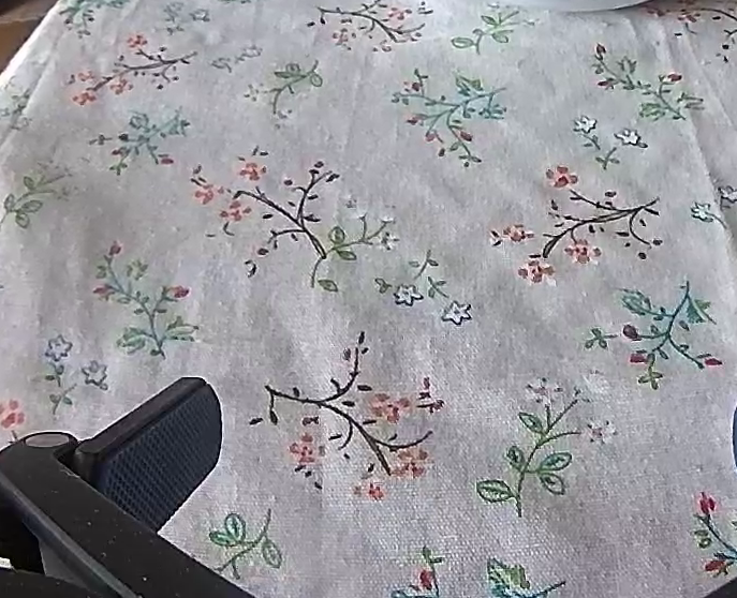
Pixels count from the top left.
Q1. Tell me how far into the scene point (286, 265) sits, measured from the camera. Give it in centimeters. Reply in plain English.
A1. The camera is 28.8 cm from point (286, 265).

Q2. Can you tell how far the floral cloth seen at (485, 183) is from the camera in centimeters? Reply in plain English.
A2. It's 29.8 cm away.

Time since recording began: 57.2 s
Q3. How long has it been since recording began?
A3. It has been 57.2 seconds since recording began.

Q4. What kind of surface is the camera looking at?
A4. A pale, flower-patterned cloth

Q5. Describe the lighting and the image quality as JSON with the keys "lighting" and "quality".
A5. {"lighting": "soft and fairly even", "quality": "slightly grainy, with the pattern clear enough to make out"}

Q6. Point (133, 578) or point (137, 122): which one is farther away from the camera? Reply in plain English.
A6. Point (137, 122), it's more distant.

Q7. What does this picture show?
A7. A pale cloth printed with sprigs of flowers and leaves fills most of the view, with part of a black gripper at the lower left.

